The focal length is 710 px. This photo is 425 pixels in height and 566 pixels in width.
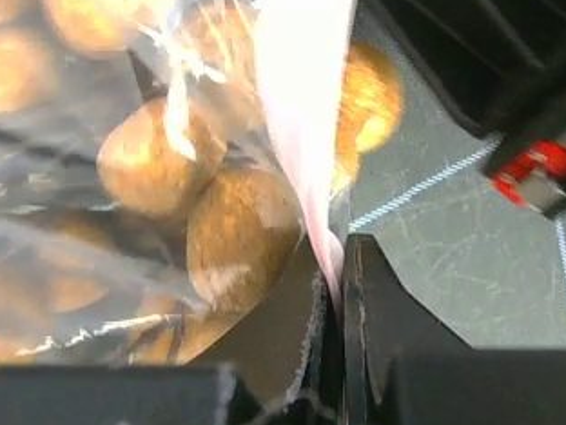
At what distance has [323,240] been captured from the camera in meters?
0.121

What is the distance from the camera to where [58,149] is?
0.575 feet

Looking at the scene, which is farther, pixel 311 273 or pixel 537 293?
pixel 537 293

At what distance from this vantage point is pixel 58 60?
16.9cm

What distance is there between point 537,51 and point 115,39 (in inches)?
3.77

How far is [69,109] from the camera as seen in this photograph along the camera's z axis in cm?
17.3

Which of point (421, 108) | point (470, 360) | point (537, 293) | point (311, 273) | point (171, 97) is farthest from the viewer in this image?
point (537, 293)

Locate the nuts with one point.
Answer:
(238,237)

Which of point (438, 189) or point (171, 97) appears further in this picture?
point (438, 189)

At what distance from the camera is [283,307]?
0.341ft

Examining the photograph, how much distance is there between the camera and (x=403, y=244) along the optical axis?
8.96 inches

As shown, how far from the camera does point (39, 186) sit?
177 mm

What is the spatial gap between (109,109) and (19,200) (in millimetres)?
31

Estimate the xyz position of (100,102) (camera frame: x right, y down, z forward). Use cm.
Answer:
(-4.3, -2.6, 17.3)

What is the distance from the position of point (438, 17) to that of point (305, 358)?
86mm

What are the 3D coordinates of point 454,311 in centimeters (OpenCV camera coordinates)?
(5.9, 3.4, 24.4)

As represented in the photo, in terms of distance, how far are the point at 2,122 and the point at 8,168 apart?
11 mm

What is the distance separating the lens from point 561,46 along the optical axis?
122mm
